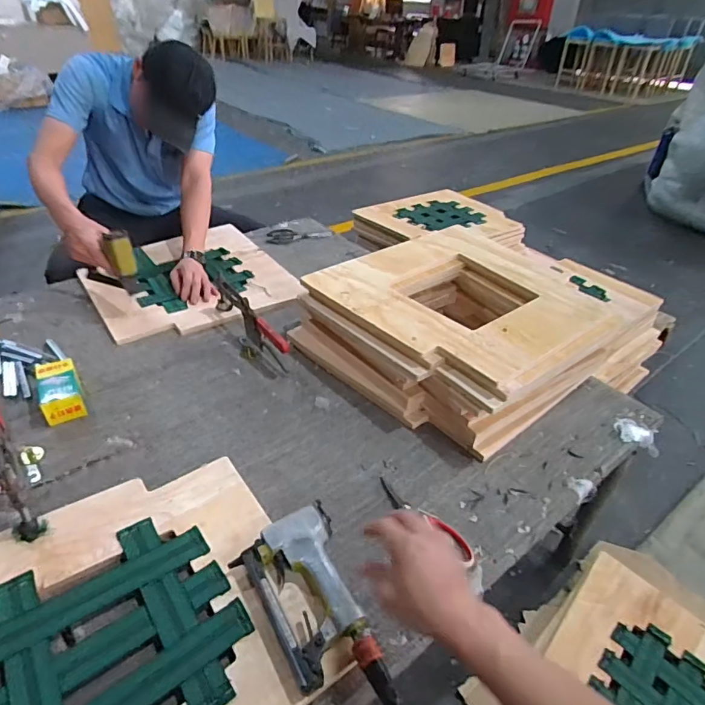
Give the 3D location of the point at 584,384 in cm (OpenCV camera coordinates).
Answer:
(47.7, 6.5, 97.4)

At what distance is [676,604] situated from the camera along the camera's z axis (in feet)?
3.519

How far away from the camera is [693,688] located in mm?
940

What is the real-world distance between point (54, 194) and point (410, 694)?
4.459ft

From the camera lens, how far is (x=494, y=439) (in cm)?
82.3

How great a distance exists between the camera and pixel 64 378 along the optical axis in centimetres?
86.8

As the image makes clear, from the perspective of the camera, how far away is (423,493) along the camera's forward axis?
0.754 meters

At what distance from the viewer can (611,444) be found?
848mm

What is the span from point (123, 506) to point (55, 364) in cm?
35.3

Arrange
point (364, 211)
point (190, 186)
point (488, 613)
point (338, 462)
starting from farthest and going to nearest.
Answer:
1. point (364, 211)
2. point (190, 186)
3. point (338, 462)
4. point (488, 613)

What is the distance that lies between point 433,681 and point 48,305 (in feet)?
3.977

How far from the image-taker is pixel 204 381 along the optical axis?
3.147ft

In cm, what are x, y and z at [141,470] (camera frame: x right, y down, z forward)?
(-34.4, 19.3, 77.4)

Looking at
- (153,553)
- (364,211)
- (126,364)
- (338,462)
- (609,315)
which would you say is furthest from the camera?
(364,211)

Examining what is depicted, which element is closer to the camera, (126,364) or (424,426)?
(424,426)

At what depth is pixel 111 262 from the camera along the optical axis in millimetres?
1027

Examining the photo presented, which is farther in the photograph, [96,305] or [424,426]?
[96,305]

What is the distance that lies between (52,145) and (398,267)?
87.4 centimetres

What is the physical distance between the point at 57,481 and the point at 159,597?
0.289 m

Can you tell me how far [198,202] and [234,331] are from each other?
45.3cm

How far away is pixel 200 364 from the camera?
1002mm

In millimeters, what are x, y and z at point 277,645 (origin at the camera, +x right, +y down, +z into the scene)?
(-89, 346, 560)

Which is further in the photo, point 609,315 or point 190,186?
point 190,186
